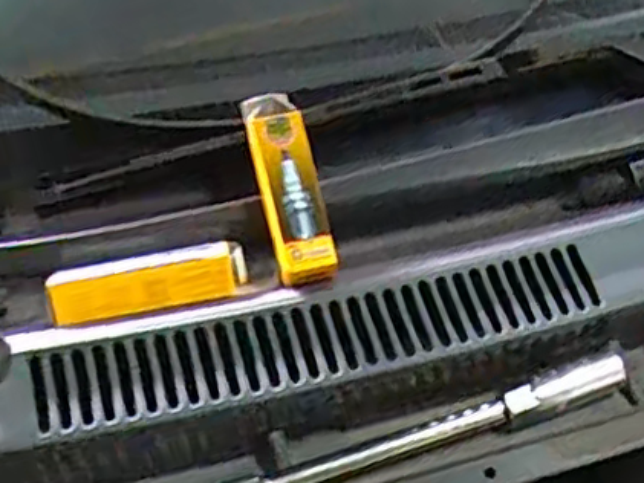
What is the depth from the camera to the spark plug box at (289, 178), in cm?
45.0
